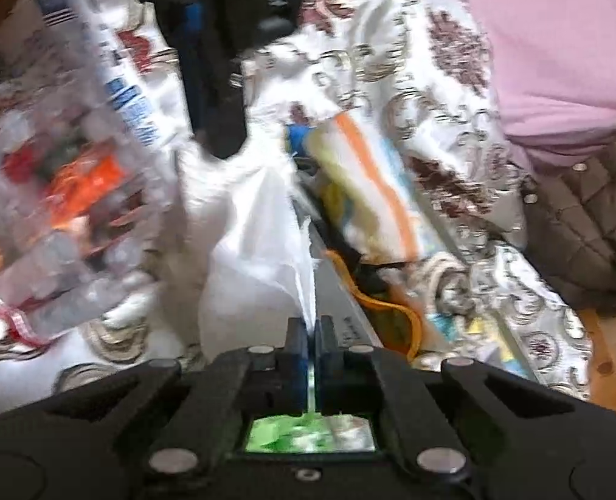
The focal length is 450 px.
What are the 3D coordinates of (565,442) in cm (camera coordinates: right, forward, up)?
(3.9, 5.7, -3.0)

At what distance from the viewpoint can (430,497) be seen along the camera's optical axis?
0.052m

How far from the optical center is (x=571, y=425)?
0.202 feet

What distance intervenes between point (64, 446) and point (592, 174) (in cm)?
102.3

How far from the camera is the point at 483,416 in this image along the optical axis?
7.0cm

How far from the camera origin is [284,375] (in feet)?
0.337

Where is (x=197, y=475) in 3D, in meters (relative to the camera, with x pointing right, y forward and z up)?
(-0.015, 0.056, -0.031)

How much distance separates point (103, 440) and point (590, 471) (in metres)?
0.071

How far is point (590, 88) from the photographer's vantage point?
96.5cm

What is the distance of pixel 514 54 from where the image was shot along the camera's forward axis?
3.230 ft

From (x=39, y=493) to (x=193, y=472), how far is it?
0.073ft

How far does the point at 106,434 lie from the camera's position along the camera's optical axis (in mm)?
63

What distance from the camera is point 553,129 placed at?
1.037m

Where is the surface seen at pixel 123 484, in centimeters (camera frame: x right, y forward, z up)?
(-2.5, 5.1, -3.1)

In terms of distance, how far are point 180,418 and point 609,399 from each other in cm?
76.7

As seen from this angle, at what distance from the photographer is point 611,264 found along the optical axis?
698 mm
